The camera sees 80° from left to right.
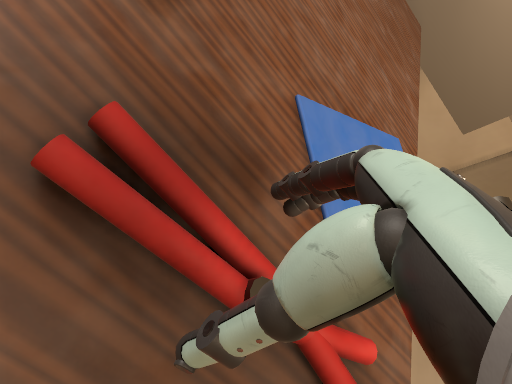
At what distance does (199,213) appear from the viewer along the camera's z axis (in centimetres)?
15.8

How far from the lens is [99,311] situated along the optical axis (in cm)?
12.8

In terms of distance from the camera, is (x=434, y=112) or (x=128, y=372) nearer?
(x=128, y=372)

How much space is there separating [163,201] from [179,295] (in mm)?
50

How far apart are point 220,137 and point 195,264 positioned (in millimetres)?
95

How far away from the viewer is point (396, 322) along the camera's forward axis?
278mm

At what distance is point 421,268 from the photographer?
60mm

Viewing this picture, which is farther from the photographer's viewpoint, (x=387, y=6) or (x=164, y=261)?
(x=387, y=6)

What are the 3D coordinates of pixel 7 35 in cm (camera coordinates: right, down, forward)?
(-11.4, -7.2, 14.0)

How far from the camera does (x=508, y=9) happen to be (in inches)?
34.49

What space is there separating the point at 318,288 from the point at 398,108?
49.7 cm

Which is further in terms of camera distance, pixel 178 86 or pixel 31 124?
pixel 178 86

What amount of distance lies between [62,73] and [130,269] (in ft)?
0.336

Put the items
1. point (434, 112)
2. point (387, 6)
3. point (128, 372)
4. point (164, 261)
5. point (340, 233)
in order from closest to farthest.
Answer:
point (340, 233) < point (128, 372) < point (164, 261) < point (387, 6) < point (434, 112)

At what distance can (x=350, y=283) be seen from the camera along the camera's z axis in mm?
74

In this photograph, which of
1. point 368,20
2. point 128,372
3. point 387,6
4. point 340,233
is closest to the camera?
point 340,233

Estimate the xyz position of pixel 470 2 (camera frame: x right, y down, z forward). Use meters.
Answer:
(0.632, -0.559, 0.896)

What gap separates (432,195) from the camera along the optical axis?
0.072 metres

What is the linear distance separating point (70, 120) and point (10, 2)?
6.3cm

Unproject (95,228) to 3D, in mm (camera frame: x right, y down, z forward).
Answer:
(-73, 17, 137)

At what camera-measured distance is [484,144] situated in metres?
2.051

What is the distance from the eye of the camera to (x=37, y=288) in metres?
0.117

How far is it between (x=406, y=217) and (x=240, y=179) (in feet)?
0.468
